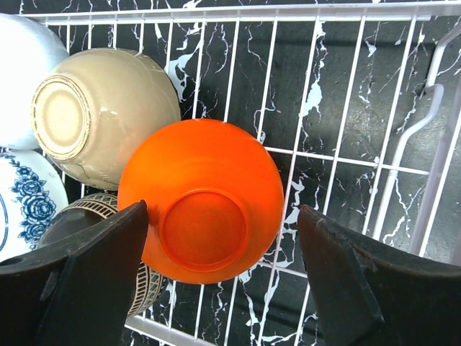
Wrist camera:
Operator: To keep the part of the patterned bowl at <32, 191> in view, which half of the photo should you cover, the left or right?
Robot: right
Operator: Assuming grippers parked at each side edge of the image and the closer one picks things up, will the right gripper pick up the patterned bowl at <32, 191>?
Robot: no
